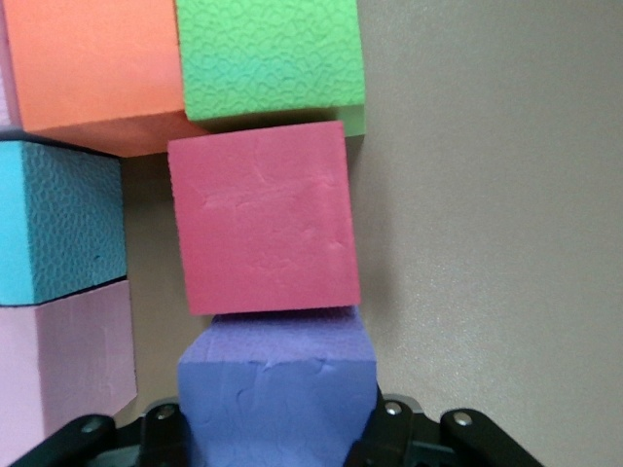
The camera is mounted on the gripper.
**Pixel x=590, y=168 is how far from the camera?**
Looks like 169 millimetres.

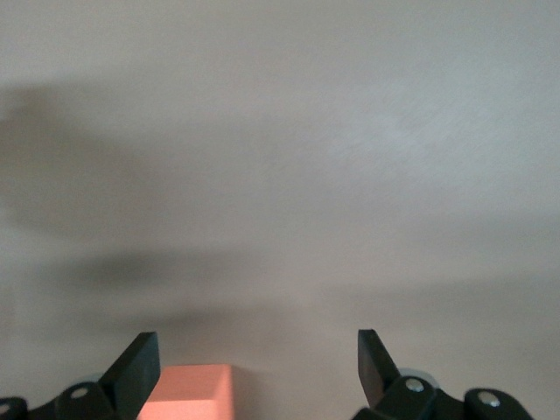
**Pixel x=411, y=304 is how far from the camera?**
Looks like 315 millimetres.

